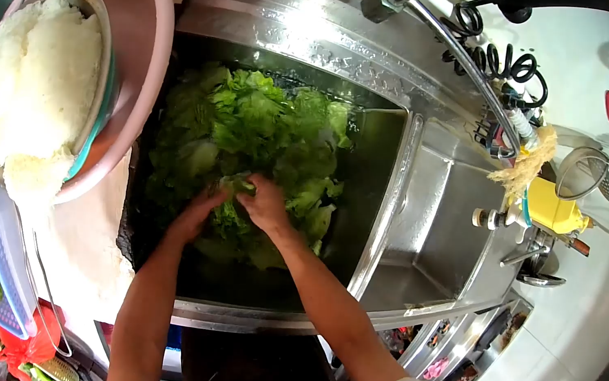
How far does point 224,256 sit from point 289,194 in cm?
21.5

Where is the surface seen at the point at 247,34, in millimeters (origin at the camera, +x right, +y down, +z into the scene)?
(-78, -231, 310)

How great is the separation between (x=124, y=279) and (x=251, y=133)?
0.389 m

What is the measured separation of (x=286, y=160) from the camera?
58.2 cm

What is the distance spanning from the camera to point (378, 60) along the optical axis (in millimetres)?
370

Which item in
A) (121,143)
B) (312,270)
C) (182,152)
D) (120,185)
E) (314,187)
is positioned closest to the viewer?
(121,143)

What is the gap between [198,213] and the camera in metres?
0.448

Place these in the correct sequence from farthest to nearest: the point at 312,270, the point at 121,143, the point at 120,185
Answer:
the point at 312,270
the point at 120,185
the point at 121,143

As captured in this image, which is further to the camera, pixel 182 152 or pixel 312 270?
pixel 182 152

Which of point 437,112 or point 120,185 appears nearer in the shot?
point 120,185

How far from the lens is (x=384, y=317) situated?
57.8cm

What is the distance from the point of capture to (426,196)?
34.23 inches

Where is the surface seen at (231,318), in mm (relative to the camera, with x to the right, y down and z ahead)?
(-140, 253, 433)

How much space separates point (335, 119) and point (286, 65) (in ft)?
0.574

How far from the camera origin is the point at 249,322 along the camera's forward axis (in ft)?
1.464

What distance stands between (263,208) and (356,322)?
0.863 ft

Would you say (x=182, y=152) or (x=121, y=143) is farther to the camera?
(x=182, y=152)

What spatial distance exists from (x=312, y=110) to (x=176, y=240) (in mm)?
390

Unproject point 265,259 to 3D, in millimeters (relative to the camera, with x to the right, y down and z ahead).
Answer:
(-95, 173, 605)

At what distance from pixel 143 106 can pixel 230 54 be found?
0.341 metres

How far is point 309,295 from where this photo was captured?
0.403 m

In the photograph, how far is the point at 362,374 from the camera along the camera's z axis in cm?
27.4

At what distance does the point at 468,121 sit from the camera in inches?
18.37
